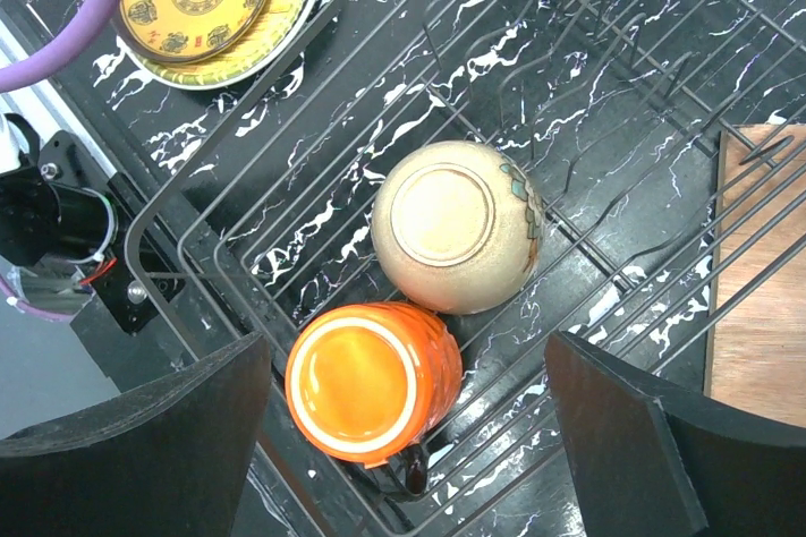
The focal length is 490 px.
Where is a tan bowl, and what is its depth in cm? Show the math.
Location: (456, 218)
Edges: (442, 312), (470, 142)
Span in pixels = √((470 - 442)² + (312 - 142)²) = 172 px
Actual span ≈ 10.1 cm
Distance = focal length × actual span / span in pixels = 490 × 10.1 / 172 = 28.8 cm
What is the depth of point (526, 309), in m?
0.345
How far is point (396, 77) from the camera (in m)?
0.378
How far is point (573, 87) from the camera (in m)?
0.346
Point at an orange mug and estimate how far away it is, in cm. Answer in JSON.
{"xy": [373, 376], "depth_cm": 25.6}
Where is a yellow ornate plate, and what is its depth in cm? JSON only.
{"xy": [176, 31], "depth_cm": 40.0}
